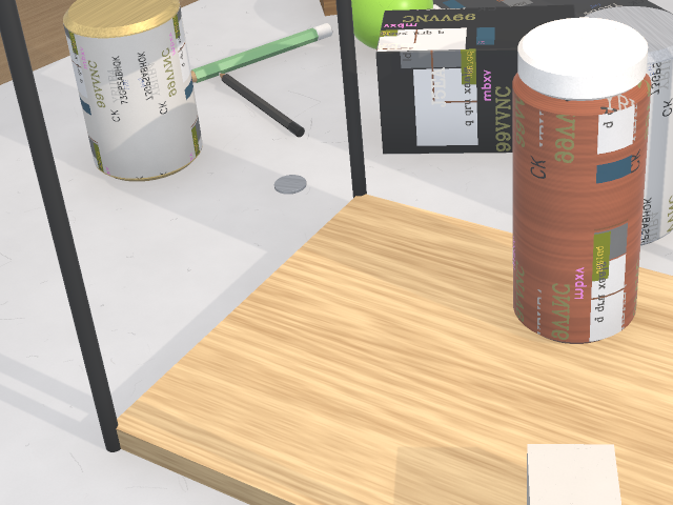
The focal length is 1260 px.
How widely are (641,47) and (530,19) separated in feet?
0.837

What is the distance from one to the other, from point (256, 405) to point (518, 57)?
208mm

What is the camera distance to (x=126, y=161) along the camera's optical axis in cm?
81.5

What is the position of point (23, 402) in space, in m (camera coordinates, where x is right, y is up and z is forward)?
(-0.163, -0.078, 0.654)

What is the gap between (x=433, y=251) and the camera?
0.711 m

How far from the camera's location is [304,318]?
2.201ft

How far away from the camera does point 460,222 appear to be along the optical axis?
0.733 meters

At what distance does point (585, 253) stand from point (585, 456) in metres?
0.113

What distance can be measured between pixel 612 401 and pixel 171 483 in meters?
0.212

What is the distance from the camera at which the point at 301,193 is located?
2.623 ft

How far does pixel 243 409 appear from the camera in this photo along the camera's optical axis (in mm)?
615

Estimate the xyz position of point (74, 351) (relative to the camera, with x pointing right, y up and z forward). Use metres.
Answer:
(-0.143, -0.054, 0.685)

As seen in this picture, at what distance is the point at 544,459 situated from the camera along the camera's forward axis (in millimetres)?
522

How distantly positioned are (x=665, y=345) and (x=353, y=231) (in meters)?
0.194

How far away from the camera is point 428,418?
59.9cm

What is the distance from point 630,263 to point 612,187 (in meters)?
0.051

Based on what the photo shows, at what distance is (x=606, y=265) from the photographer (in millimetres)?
602

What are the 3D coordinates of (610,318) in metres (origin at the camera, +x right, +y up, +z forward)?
(0.134, -0.032, 0.622)
